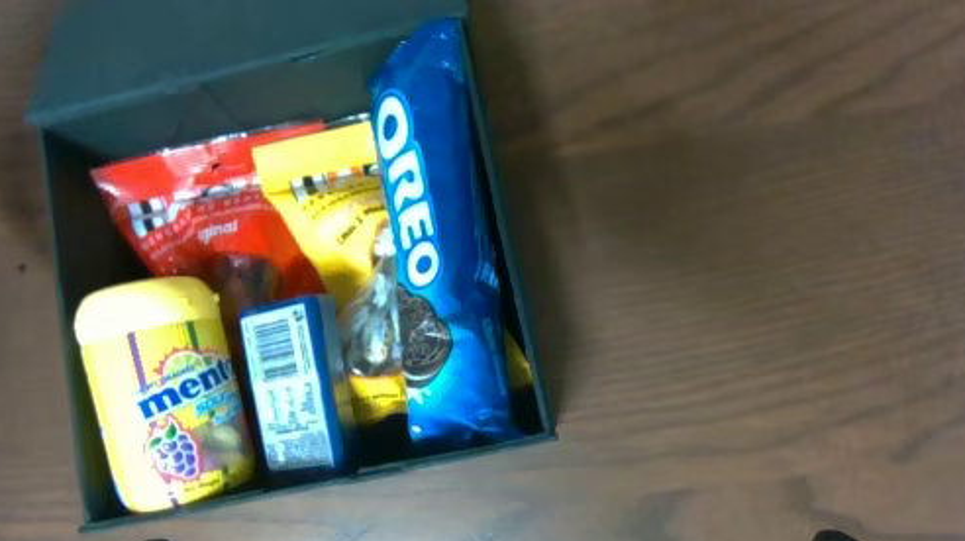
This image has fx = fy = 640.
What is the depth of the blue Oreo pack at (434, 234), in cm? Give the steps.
True size ≈ 3.7 cm
Edge pixels: (395, 239), (486, 228)
Size in pixels = √((486 - 395)² + (239 - 228)²) = 92 px
Depth = focal length · true size / size in pixels = 640 · 3.7 / 92 = 25.7 cm
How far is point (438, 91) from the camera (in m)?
0.26
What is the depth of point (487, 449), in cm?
24.0
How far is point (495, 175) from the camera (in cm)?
25.6
